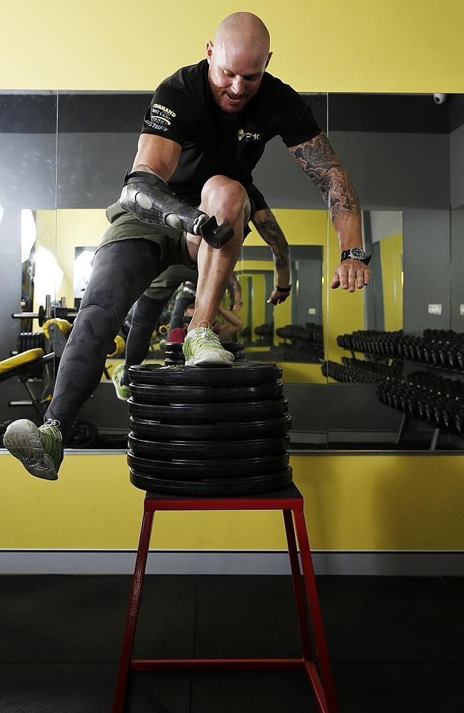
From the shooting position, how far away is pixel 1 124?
281 centimetres

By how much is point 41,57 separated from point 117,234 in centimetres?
119

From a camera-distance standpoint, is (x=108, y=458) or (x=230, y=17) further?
(x=108, y=458)

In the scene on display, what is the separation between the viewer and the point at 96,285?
1.88 metres

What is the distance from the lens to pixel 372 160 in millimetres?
2852

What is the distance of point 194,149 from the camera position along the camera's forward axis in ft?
6.66

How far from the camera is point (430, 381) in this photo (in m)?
2.99

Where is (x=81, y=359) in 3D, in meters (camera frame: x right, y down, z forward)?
(-0.37, 0.01, 1.75)

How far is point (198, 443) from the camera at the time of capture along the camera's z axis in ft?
5.43

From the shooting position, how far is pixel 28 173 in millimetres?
2811

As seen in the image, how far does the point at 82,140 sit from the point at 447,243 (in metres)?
1.50

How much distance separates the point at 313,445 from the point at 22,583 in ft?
4.09

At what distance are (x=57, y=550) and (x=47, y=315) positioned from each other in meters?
0.94

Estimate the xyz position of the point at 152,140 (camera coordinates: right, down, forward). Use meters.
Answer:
(-0.21, -0.56, 1.86)

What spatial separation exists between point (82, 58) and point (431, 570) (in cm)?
246

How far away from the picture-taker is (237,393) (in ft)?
5.51

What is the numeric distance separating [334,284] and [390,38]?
1458 millimetres

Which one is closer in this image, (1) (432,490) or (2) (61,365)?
(2) (61,365)

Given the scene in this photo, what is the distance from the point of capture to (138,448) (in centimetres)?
174

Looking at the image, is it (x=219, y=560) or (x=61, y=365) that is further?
(x=219, y=560)

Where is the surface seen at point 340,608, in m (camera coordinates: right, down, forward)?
(0.38, 0.89, 2.54)
